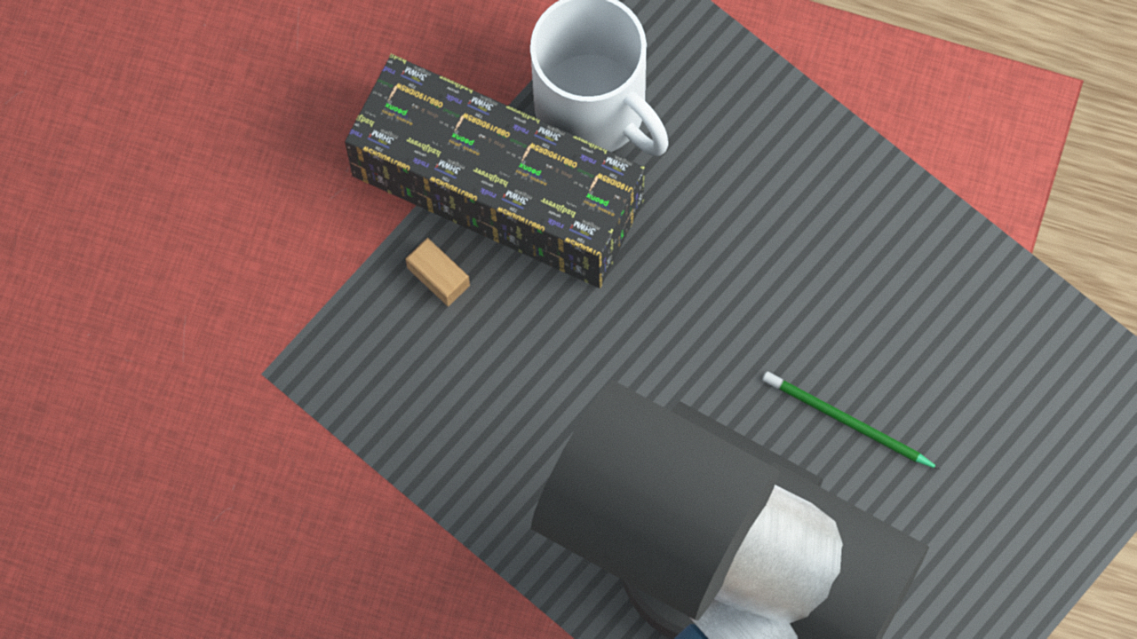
how far is it the pen at <846, 419> to the surface at <590, 30> 0.32 meters
How far back from the lens is the pen at <846, 419>? 2.43 meters
Does the box at <495, 170> lie beyond 2 meters of the camera? yes
How far is the mug at <594, 74> from me, looking through this camera? 2.51 meters
What's the distance between the mug at <594, 74> and the box at <495, 170>? 0.14 meters
Range to the block at <437, 272>? 2.45 meters
